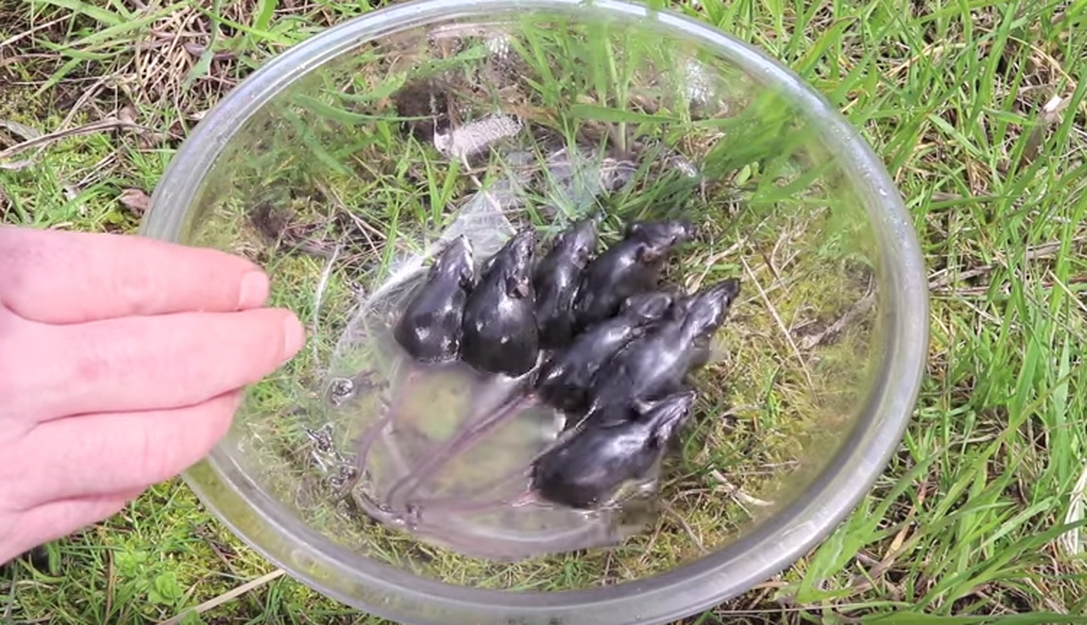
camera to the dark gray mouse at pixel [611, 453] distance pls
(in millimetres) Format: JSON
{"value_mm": 460}
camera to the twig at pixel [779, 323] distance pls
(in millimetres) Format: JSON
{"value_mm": 494}
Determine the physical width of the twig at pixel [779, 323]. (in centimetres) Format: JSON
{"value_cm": 0.2}
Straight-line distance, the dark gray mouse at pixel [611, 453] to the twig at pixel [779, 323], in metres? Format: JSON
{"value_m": 0.074}
